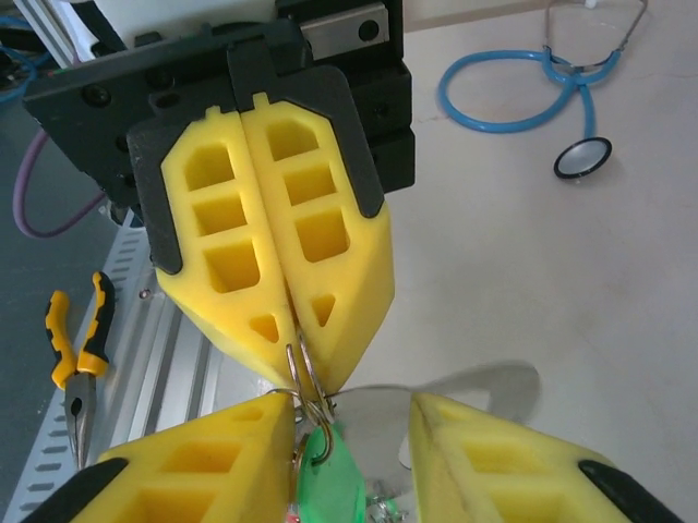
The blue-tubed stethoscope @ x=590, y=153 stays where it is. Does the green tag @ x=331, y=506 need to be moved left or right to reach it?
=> Right.
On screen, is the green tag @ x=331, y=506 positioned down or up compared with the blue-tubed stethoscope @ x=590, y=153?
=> Down.
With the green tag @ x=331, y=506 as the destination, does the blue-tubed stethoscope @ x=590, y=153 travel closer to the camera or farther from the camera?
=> Closer.
